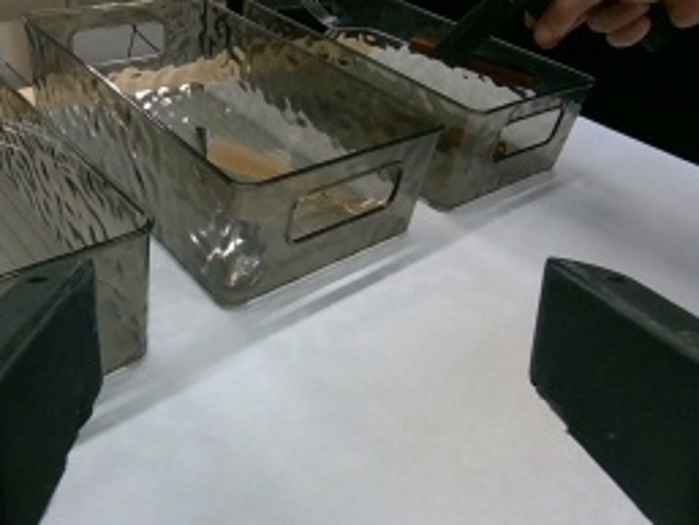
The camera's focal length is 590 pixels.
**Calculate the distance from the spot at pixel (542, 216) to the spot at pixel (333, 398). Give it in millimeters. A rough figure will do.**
Roughly 246 millimetres

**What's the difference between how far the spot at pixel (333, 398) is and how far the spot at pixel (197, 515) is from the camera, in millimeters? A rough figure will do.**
Roughly 58 millimetres

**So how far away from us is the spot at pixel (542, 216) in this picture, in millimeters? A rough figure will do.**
Roughly 449 millimetres

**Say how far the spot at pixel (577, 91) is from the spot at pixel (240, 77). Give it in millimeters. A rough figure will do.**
Roughly 261 millimetres

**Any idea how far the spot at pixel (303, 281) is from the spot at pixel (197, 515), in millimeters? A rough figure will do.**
Roughly 149 millimetres

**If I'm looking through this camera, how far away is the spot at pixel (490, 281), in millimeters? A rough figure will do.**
Roughly 374 millimetres

